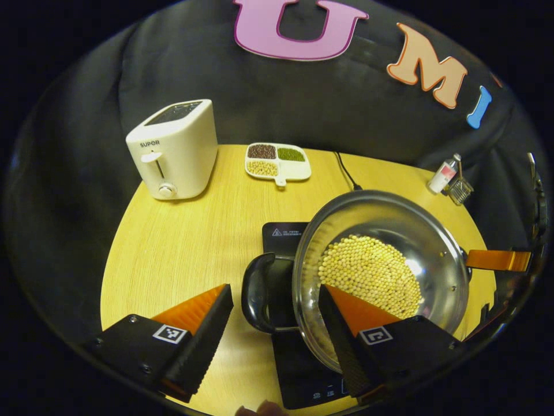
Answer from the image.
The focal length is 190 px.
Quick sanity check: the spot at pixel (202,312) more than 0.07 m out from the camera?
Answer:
yes
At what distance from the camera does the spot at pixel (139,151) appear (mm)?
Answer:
213 mm
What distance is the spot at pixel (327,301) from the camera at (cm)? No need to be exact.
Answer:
12 cm
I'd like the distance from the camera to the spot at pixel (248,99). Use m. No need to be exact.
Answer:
0.36 m
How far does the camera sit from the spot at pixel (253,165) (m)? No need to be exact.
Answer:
0.40 m
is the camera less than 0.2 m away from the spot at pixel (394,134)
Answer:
no
